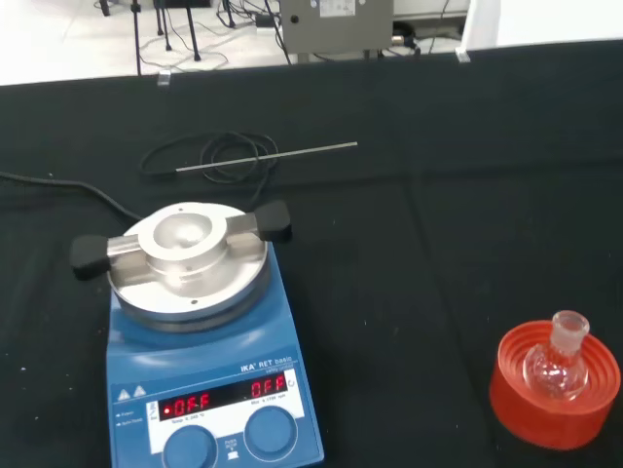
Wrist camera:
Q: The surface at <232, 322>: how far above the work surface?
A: 0.064 m
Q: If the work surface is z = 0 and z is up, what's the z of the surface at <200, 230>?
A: 0.114 m
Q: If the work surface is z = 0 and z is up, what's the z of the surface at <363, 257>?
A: 0.000 m
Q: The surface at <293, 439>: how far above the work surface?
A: 0.038 m
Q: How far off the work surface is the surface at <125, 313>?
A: 0.071 m
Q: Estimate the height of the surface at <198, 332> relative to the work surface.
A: 0.067 m
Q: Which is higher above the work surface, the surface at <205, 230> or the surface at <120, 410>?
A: The surface at <205, 230>
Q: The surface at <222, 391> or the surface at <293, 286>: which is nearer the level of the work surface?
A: The surface at <293, 286>
